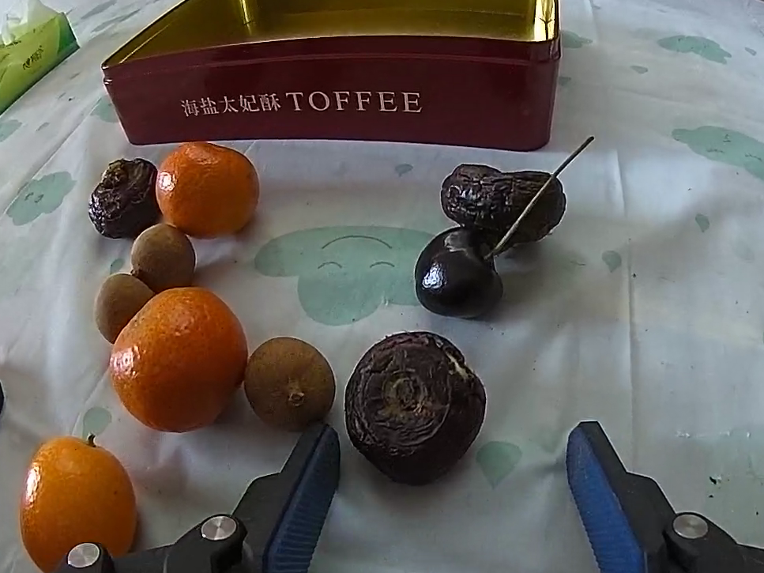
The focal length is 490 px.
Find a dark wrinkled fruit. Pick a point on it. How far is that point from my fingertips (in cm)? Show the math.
Where the fingertips would meet: pixel (457, 441), depth ≈ 12.9 cm
Dark wrinkled fruit: pixel (412, 397), depth ≈ 11.2 cm
Ahead = object depth − fingertip depth = 11.2 − 12.9 = -1.7 cm
Right of the fingertips ≈ -1.1 cm
Down from the fingertips ≈ -1.6 cm
Total distance = √(ahead² + right² + down²) = √((-1.7)² + (-1.1)² + (-1.6)²) = 2.6 cm
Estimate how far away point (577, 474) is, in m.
0.11
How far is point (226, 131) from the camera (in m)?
0.21
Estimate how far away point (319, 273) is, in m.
0.16
